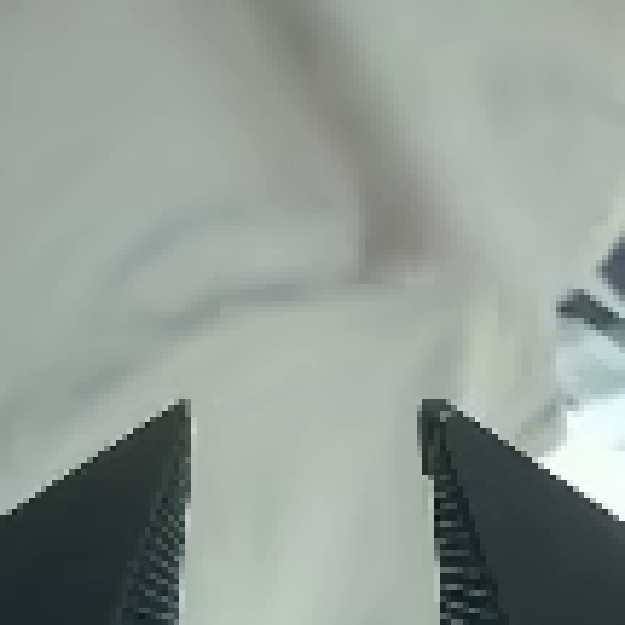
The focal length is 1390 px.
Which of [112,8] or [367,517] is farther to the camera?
[367,517]

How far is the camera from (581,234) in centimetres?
44.0

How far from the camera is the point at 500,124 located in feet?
1.279

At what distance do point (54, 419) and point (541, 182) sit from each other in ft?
0.575

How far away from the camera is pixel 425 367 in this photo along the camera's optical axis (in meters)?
0.404

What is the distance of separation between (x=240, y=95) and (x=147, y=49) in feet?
0.102

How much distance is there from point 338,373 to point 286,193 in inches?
2.44

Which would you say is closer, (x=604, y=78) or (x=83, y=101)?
(x=83, y=101)

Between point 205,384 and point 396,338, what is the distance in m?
0.069

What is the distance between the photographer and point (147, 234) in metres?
0.308

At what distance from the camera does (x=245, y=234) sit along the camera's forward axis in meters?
0.331

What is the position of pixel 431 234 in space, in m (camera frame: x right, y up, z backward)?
(0.032, 0.021, -0.381)

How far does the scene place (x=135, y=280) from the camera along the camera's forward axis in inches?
12.26

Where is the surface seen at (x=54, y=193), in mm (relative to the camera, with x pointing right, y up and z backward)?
(-53, 25, -286)

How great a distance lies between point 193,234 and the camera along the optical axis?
1.046ft

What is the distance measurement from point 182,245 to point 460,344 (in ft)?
0.398

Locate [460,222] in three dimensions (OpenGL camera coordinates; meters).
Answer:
(0.041, 0.025, -0.387)

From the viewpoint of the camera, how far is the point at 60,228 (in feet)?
0.952

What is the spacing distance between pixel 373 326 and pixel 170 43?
117mm

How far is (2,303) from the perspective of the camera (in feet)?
0.942
